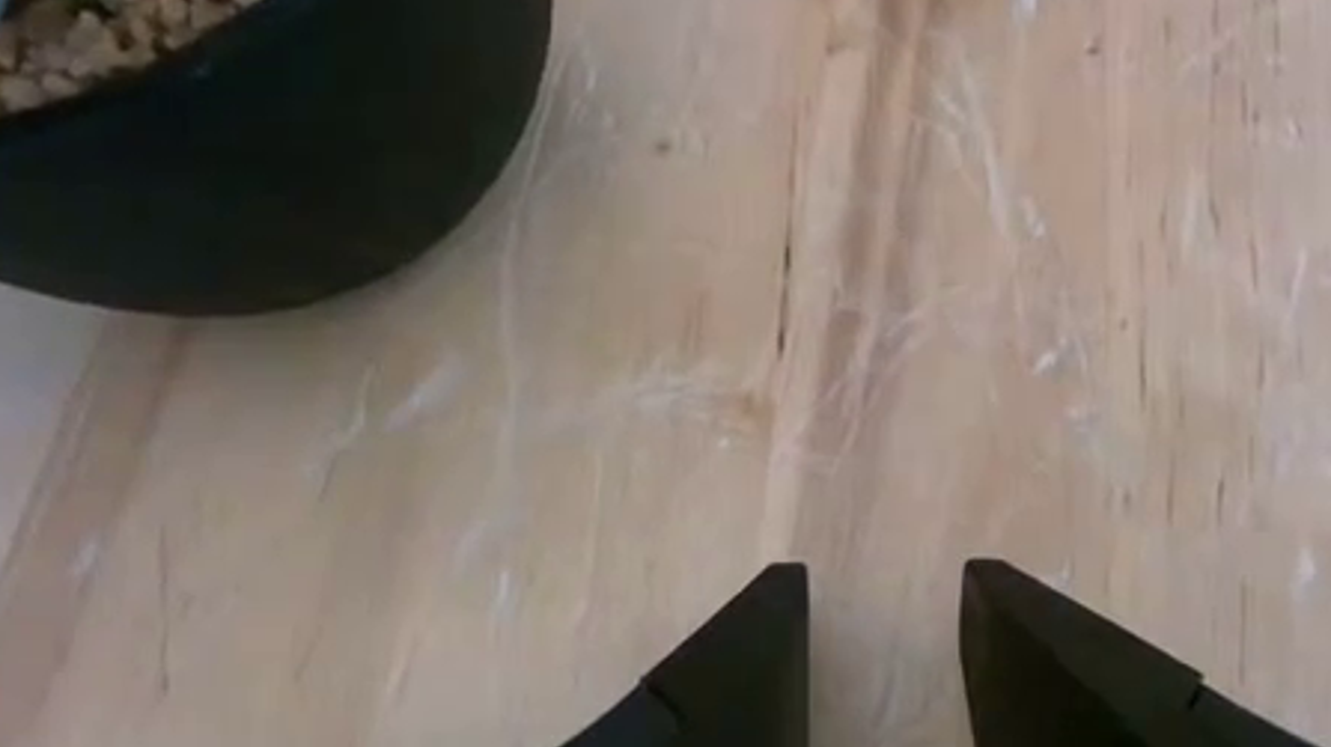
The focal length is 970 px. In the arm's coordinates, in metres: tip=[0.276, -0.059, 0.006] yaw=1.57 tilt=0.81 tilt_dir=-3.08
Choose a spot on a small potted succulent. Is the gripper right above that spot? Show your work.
Small potted succulent: at (174, 105)
Spot straight below the gripper: (861, 647)
Offset right in the image ≈ -0.061 m
Offset up in the image ≈ 0.035 m
Image right, in the arm's axes = (cos(yaw), sin(yaw)) = (cos(1.57), sin(1.57)) = (0.001, 1.000)
Image up, in the arm's axes = (-sin(yaw), cos(yaw)) = (-1.000, 0.001)
Move = offset right × image right + offset up × image up = -0.061 × (0.001, 1.000) + 0.035 × (-1.000, 0.001) = (-0.035, -0.061) m
New position = tip + move = (0.276, -0.059) + (-0.035, -0.061) = (0.241, -0.120) m
Distance to move = √((-0.035)² + (-0.061)²) = 0.070 m
Lined up (within 0.02 m)? 0.070 ≥ 0.02, so no
